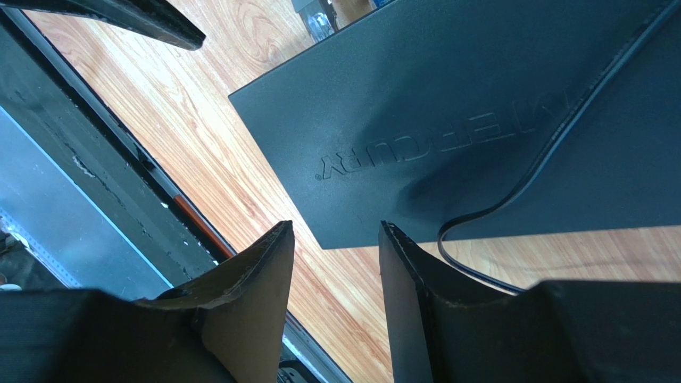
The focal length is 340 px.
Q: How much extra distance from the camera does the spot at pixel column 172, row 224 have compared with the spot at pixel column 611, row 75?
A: about 9.3 inches
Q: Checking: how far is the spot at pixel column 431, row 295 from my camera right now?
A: about 2.8 inches
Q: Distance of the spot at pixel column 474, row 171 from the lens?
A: about 5.0 inches
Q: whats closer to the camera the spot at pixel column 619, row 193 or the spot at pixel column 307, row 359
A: the spot at pixel column 619, row 193
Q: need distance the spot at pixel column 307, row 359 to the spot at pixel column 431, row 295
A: about 12.9 inches
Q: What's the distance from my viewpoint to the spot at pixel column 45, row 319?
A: about 1.3 inches
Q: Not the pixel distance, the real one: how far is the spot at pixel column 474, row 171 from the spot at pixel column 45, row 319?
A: about 5.0 inches
